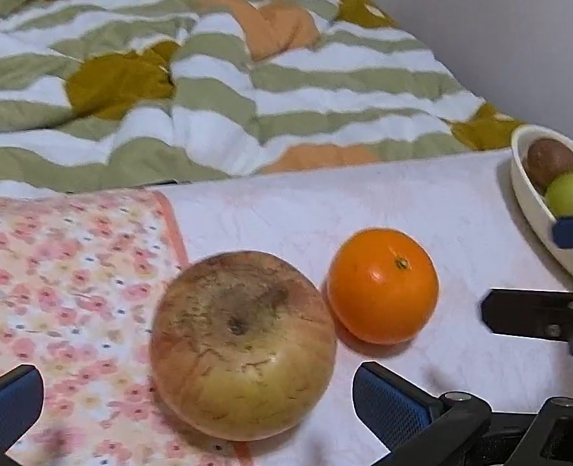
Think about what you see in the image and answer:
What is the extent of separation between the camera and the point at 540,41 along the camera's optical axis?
2.927 feet

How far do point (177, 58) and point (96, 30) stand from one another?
7.21 inches

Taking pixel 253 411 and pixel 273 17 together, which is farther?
pixel 273 17

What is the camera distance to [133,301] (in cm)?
22.0

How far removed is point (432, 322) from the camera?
26.5cm

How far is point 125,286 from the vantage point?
223 mm

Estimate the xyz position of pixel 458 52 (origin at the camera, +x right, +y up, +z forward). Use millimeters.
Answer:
(445, 447, 1109)

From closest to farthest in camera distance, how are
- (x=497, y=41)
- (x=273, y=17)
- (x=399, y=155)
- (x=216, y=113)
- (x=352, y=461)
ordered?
(x=352, y=461), (x=216, y=113), (x=399, y=155), (x=273, y=17), (x=497, y=41)

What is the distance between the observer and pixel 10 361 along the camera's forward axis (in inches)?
7.06

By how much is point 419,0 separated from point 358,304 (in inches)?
47.20

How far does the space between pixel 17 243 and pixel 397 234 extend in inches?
7.56

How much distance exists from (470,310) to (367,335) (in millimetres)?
92

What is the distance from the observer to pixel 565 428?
3.45 inches

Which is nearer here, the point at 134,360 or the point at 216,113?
the point at 134,360

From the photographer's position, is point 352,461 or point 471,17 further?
point 471,17

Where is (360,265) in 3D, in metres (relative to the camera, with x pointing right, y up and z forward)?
(0.034, -0.015, 0.223)

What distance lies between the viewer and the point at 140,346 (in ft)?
0.68

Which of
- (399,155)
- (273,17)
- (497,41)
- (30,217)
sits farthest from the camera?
(497,41)

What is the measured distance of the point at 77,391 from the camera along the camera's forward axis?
18.2 cm

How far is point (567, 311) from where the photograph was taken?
155 millimetres

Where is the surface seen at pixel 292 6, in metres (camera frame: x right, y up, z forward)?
(0.026, 0.450, 0.900)

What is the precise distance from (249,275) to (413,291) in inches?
3.50

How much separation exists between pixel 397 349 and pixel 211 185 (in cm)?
14.7
